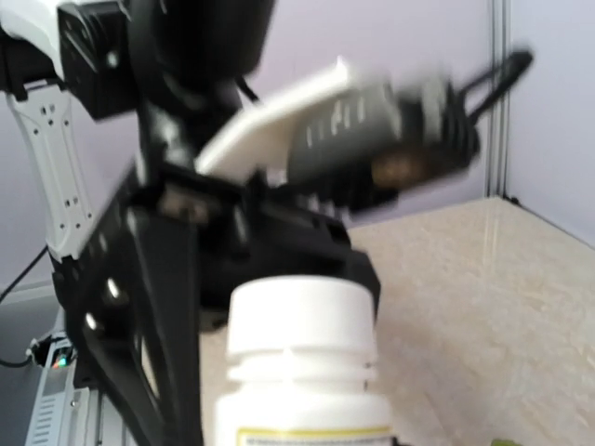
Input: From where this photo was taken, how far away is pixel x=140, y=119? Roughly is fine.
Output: 9 in
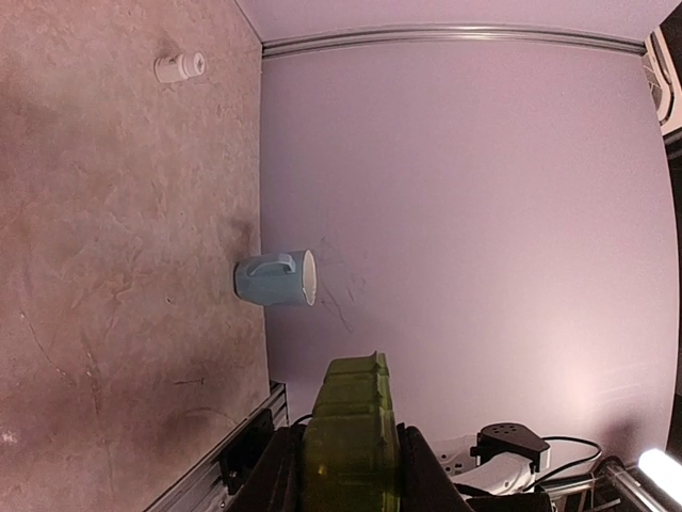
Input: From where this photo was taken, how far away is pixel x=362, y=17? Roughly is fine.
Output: 27 in
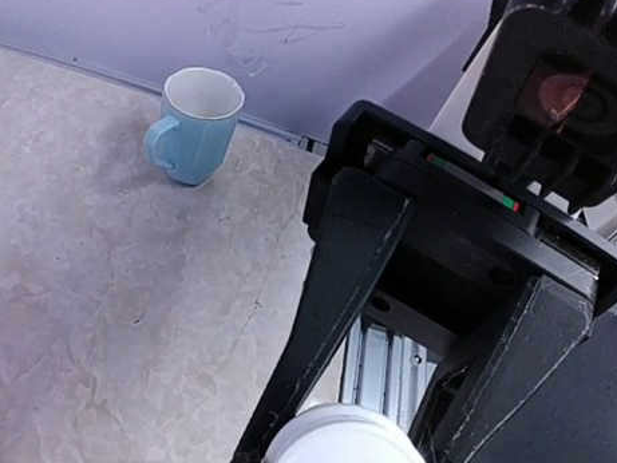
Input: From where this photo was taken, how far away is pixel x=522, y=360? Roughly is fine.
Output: 4 in
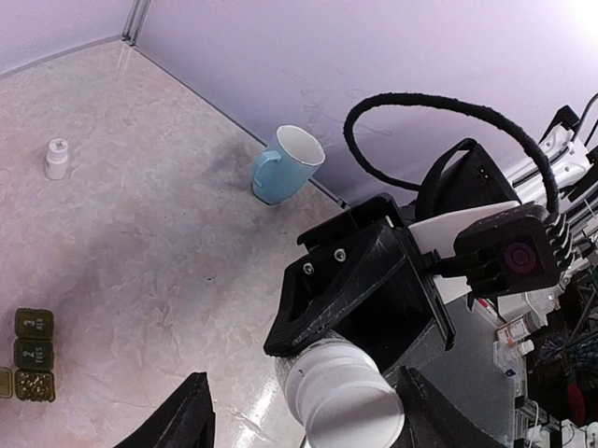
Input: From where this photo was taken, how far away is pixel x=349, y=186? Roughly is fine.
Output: 28 in
